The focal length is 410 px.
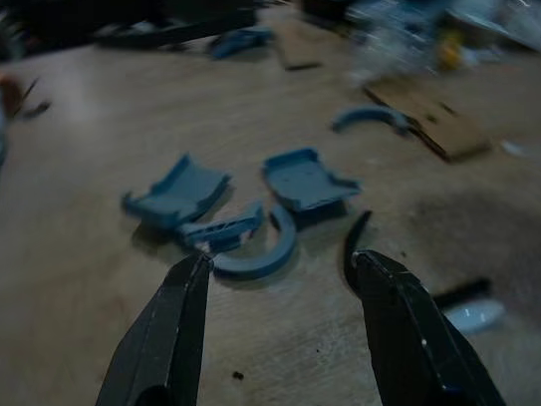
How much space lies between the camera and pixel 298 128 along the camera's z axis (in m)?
0.378

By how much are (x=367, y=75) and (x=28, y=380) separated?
1.278ft

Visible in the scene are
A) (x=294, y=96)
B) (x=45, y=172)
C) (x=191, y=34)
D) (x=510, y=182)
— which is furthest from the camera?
(x=191, y=34)

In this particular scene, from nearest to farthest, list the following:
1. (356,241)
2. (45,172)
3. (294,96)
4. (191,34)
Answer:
1. (356,241)
2. (45,172)
3. (294,96)
4. (191,34)

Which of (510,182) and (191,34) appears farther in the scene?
(191,34)

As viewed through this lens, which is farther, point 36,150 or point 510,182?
point 36,150

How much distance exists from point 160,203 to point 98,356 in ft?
0.356

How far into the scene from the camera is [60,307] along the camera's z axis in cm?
24.4

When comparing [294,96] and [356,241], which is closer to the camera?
[356,241]

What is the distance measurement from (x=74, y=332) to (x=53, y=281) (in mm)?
48

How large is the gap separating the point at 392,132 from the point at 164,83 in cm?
27.2

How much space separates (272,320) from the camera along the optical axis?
0.226m

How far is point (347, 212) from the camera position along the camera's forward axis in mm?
288

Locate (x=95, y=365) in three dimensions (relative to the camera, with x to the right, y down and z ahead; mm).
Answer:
(-95, 88, 213)

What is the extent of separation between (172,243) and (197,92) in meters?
0.233

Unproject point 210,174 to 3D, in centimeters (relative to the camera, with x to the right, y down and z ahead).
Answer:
(-4.7, -2.2, 31.7)

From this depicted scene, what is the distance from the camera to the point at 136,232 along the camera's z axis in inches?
11.35

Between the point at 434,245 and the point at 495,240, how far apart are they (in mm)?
38

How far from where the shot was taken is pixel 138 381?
0.064 m

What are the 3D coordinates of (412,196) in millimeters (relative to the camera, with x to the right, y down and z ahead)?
(103, -5, 296)

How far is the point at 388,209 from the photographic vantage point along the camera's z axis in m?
0.287

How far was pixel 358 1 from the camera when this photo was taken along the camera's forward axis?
49.1 centimetres

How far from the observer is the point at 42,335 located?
22.9 cm
